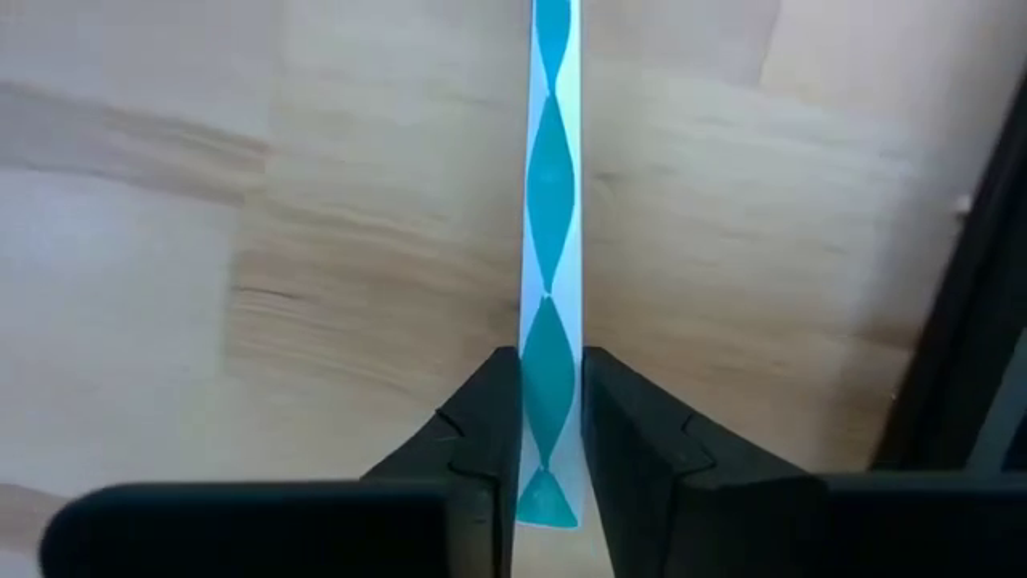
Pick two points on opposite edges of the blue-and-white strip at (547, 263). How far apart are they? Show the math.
Physical size ≈ 1.1 cm
Edges: (522, 263), (582, 265)
Size in pixels = √((582 - 522)² + (265 - 263)²) = 60 px
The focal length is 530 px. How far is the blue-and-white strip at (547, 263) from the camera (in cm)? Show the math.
Depth = focal length · physical size / size in pixels = 530 · 1.1 / 60 = 9.7 cm
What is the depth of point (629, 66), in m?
0.104
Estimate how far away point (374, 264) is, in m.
0.116
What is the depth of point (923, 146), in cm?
10.1
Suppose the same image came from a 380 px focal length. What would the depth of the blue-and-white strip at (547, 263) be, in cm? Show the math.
Depth = focal length · physical size / size in pixels = 380 · 1.1 / 60 = 7.0 cm
